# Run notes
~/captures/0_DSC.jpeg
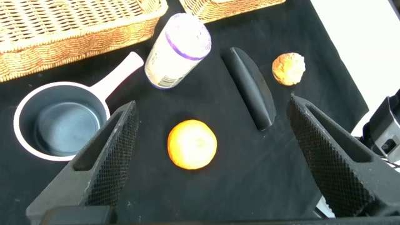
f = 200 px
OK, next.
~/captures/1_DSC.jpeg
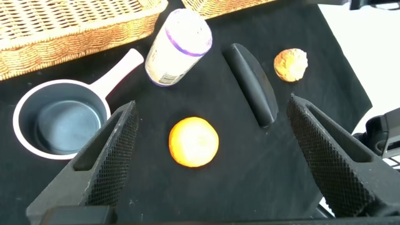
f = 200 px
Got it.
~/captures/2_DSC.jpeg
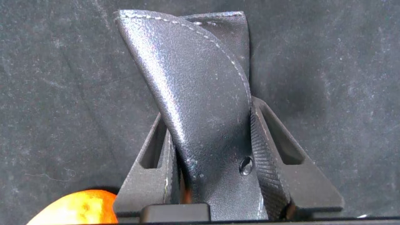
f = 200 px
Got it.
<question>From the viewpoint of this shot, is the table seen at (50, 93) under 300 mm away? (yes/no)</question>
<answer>Yes.</answer>
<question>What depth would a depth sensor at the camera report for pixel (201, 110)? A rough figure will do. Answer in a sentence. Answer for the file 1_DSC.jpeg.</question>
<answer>The depth of pixel (201, 110) is 352 mm.</answer>
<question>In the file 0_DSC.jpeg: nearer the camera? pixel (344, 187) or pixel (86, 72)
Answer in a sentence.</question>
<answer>Of pixel (86, 72) and pixel (344, 187), the one nearer the lens is pixel (344, 187).</answer>
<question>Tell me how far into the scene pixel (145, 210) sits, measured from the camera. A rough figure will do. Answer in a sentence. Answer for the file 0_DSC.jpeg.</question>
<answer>Pixel (145, 210) lies at roughly 274 mm from the camera.</answer>
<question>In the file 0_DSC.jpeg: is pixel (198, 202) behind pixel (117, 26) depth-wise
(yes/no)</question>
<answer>Yes.</answer>
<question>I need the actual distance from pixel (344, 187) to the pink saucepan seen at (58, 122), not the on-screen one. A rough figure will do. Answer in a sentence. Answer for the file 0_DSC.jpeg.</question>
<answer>The actual distance between pixel (344, 187) and the pink saucepan seen at (58, 122) is close to 291 mm.</answer>
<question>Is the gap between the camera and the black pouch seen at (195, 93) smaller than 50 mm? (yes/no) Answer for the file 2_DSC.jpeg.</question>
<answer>No.</answer>
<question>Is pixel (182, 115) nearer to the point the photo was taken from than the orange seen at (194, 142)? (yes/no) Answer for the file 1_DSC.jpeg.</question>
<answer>No.</answer>
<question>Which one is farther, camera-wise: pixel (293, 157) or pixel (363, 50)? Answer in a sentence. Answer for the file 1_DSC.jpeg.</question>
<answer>From the camera's viewpoint, the farther of pixel (293, 157) and pixel (363, 50) is pixel (363, 50).</answer>
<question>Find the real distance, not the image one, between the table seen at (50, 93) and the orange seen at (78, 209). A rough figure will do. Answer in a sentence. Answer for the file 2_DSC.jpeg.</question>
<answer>The table seen at (50, 93) and the orange seen at (78, 209) sit about 69 mm from each other.</answer>
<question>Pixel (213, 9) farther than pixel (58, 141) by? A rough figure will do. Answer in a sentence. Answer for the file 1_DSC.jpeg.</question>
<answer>Relative to pixel (58, 141), pixel (213, 9) is further back by 160 mm.</answer>
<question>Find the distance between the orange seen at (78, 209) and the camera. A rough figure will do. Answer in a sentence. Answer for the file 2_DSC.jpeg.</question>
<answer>The estimated depth of the orange seen at (78, 209) from the camera is 112 mm.</answer>
